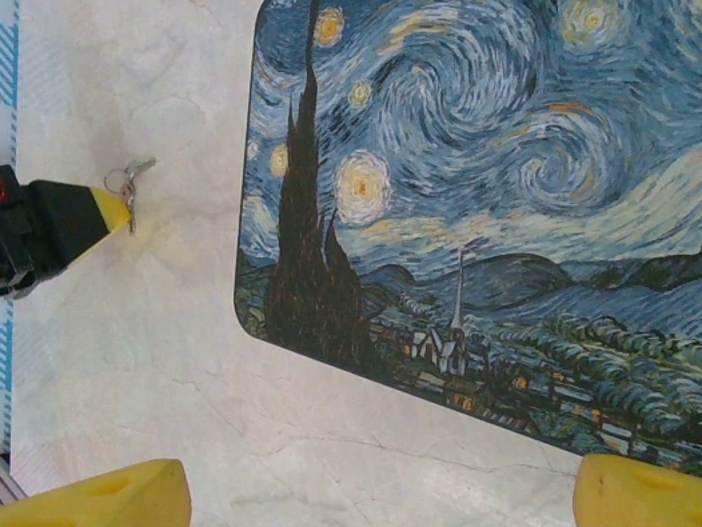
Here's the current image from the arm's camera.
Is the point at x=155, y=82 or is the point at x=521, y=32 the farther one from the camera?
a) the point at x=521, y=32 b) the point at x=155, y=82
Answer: b
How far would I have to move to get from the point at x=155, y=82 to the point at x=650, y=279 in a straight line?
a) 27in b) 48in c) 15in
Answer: c
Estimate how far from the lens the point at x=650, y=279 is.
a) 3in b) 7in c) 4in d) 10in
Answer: c
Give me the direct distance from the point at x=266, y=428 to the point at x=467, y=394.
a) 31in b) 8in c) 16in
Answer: b
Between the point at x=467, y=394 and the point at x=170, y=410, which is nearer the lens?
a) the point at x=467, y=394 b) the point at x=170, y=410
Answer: a
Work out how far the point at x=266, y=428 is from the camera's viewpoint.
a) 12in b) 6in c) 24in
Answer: a
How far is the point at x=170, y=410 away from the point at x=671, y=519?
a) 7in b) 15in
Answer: b
